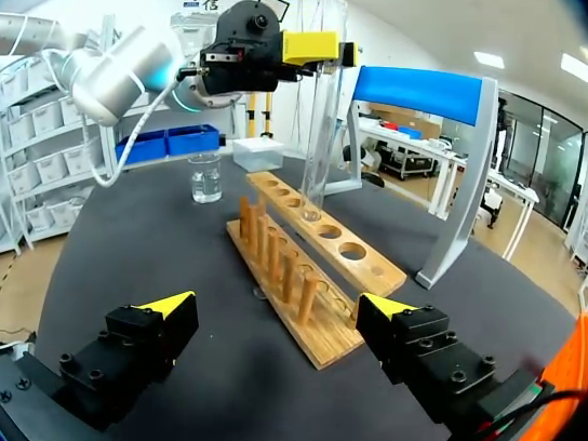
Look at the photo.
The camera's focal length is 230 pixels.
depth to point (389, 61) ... 287.5 centimeters
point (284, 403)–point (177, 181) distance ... 52.4 centimeters
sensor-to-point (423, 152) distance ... 155.5 centimeters
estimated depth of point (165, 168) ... 59.7 centimeters
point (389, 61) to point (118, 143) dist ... 398.0 centimeters
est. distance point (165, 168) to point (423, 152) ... 175.4 centimeters
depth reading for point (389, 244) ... 33.0 centimeters
